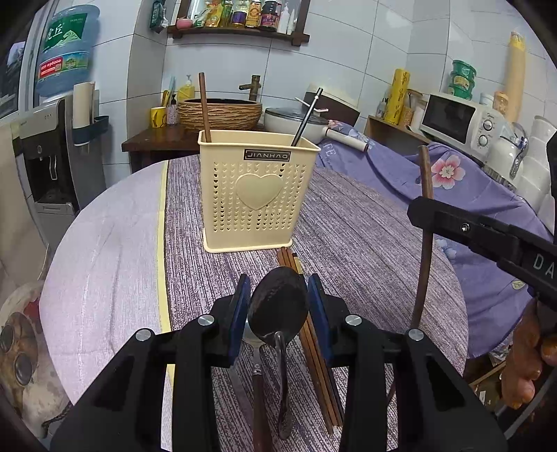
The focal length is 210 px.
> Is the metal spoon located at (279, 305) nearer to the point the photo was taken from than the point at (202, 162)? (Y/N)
Y
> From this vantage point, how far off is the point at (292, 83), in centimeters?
102.4 cm
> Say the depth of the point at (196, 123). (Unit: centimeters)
73.3 cm
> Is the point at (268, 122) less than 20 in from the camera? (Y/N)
N
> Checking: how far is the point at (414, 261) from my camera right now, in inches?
13.5 in
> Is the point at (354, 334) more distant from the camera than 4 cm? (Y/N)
Y
